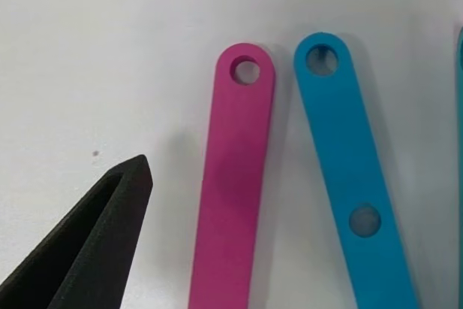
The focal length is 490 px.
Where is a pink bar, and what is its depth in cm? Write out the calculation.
Position in the image: (236, 143)
Edges: (196, 245), (253, 251)
Size in the image = √((253 − 196)² + (251 − 245)²) = 57 px
Real size ≈ 1.7 cm
Distance = focal length × real size ÷ size in the image = 490 × 1.7 ÷ 57 = 14.6 cm
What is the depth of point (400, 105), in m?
0.156
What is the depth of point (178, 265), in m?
0.153
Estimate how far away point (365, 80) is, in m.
0.155
